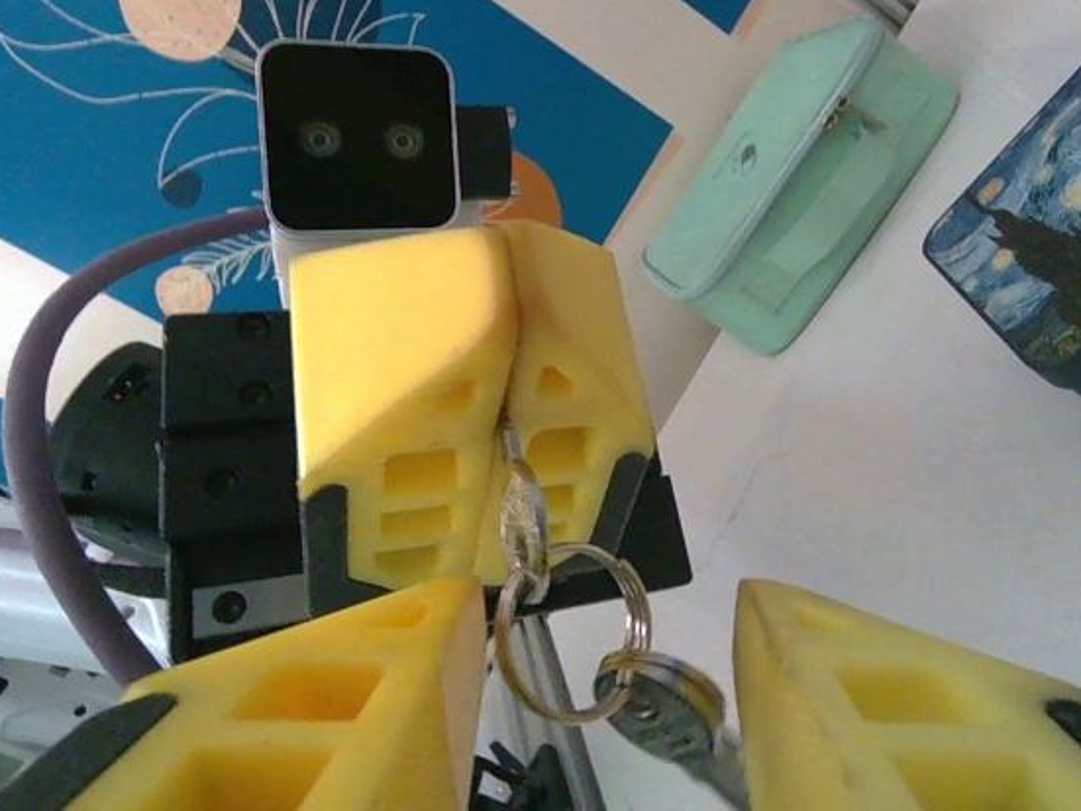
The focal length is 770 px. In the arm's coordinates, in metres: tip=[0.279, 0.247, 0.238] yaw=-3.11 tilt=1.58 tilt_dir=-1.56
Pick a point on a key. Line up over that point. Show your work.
Key: at (513, 493)
Spot straight below the gripper: below the image
Offset right in the image ≈ -0.004 m
Offset up in the image ≈ 0.018 m
Image right, in the arm's axes = (cos(yaw), sin(yaw)) = (cos(-3.11), sin(-3.11)) = (-1.000, -0.032)
Image up, in the arm's axes = (-sin(yaw), cos(yaw)) = (0.032, -1.000)
Move = offset right · image right + offset up · image up = -0.004 · (-1.000, -0.032) + 0.018 · (0.032, -1.000) = (0.005, -0.018) m
Goal = tip + move = (0.279, 0.247) + (0.005, -0.018) = (0.284, 0.229) m
Length of the move = √(0.005² + (-0.018)²) = 0.019 m
Lined up before the move (within 0.02 m)? 0.019 < 0.02, so yes
